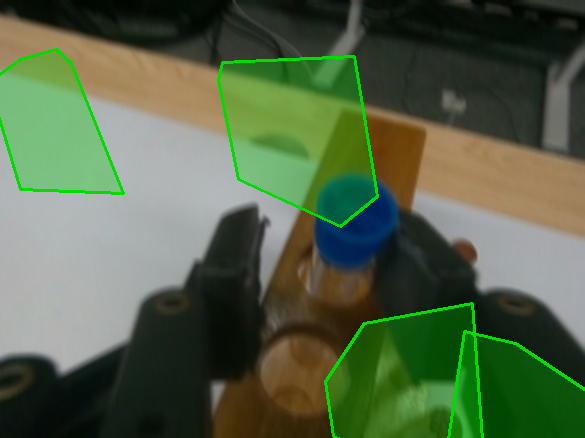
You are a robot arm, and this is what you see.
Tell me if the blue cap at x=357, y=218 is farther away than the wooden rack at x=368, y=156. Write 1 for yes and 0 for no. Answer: 0
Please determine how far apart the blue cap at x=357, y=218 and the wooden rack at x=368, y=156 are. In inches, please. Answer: 3.1 inches
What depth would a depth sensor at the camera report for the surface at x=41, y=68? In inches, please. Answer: 13.7 inches
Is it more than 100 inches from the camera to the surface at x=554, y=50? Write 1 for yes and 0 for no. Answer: 0
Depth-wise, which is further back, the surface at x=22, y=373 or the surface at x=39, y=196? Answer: The surface at x=39, y=196
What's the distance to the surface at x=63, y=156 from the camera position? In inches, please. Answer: 10.1 inches
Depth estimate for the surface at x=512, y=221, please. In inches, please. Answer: 9.6 inches
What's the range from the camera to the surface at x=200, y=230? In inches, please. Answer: 8.9 inches
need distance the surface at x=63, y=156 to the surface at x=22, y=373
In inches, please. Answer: 9.5 inches
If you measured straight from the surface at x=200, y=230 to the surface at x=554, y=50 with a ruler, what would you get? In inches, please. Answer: 74.0 inches
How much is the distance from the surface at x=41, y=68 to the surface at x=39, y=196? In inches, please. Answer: 7.2 inches
